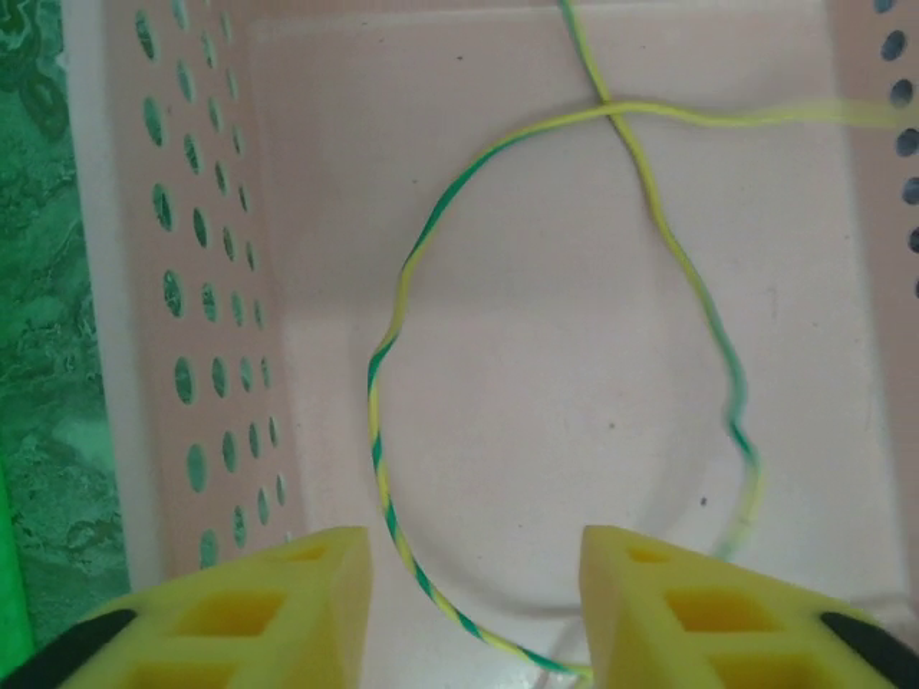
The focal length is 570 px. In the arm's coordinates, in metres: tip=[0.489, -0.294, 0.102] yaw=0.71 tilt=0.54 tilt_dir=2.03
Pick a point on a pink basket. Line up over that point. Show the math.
Pink basket: pixel (187, 287)
Spot straight below the gripper: (437, 483)
Offset right in the picture ≈ -0.050 m
Offset up in the picture ≈ 0.045 m
Picture right, in the arm's axes = (cos(yaw), sin(yaw)) = (cos(0.71), sin(0.71)) = (0.758, 0.652)
Picture up, in the arm's axes = (-sin(yaw), cos(yaw)) = (-0.652, 0.758)
Move = offset right * picture right + offset up * picture up = -0.050 * (0.758, 0.652) + 0.045 * (-0.652, 0.758) = (-0.067, 0.002) m
New position = tip + move = (0.489, -0.294) + (-0.067, 0.002) = (0.422, -0.292) m
Length of the move = sqrt((-0.067)^2 + 0.002^2) = 0.067 m
Lined up before moving (within 0.02 m)? 0.067 >= 0.02, so no
